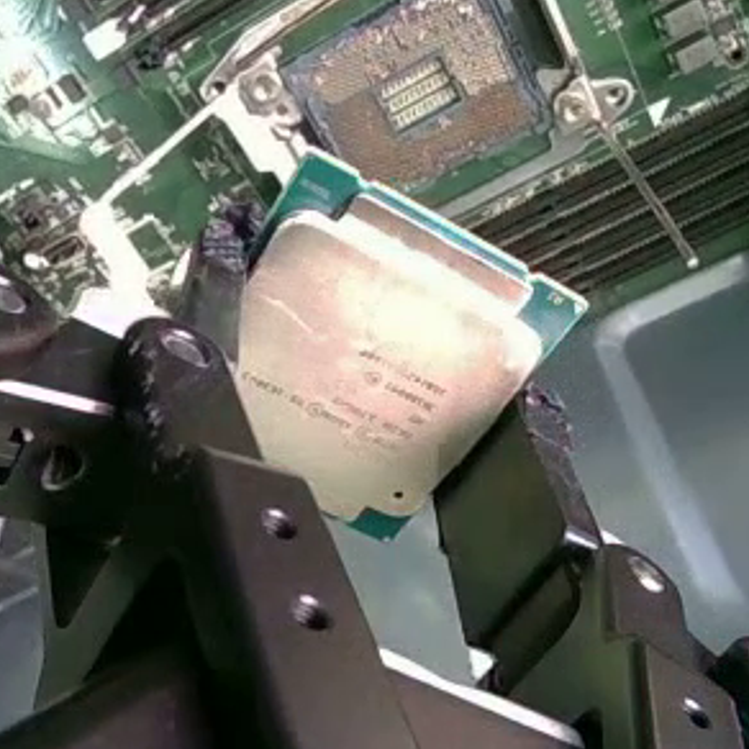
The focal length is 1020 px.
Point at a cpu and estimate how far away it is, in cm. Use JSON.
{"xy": [375, 375], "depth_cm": 14.6}
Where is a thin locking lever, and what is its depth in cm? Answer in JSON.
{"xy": [645, 193], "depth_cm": 29.2}
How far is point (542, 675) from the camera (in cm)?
11.6
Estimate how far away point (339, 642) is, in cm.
7.8
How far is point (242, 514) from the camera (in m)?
0.086
